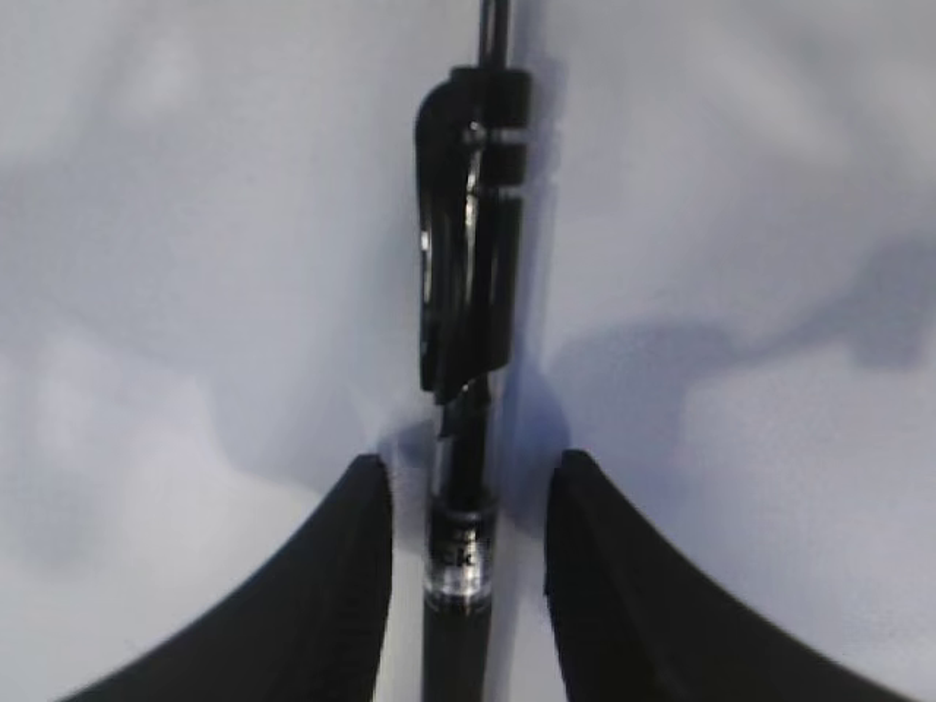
(1) Up or down, in the image from the gripper's camera, to point the fingers at the pen @ (465, 337)? Tell me briefly.
Solution: Needs to go up.
